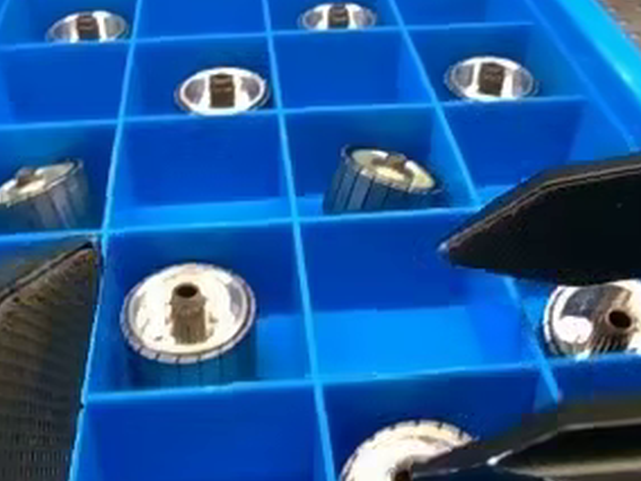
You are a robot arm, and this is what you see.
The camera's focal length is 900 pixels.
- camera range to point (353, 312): 10.4 inches
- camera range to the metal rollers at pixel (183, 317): 8.8 inches
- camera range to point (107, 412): 7.8 inches
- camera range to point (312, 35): 12.5 inches
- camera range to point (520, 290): 9.7 inches
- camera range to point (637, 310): 8.9 inches
